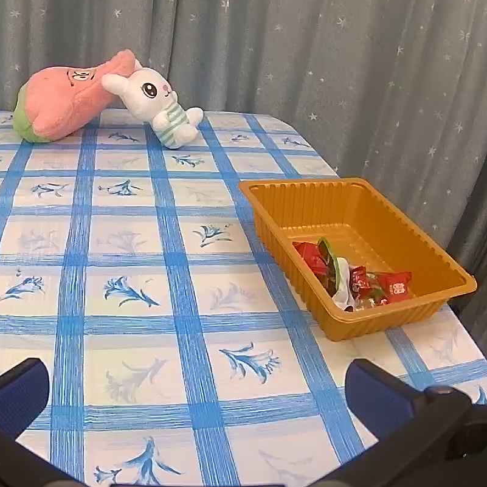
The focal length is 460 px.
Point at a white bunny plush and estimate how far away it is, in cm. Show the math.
Position in the image: (147, 93)
Edge pixels: (129, 76), (195, 139)
Span in pixels = √((195 − 129)² + (139 − 76)²) = 91 px
Physical span ≈ 15.9 cm
Depth = focal length × physical span / span in pixels = 460 × 15.9 / 91 = 80.4 cm
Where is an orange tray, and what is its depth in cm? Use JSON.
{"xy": [366, 231], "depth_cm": 62.7}
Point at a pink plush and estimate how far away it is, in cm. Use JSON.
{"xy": [59, 99], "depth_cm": 71.9}
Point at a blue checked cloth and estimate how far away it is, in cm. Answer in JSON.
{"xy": [110, 255], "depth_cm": 54.1}
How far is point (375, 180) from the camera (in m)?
1.33
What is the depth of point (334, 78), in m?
1.03
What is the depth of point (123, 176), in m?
0.69
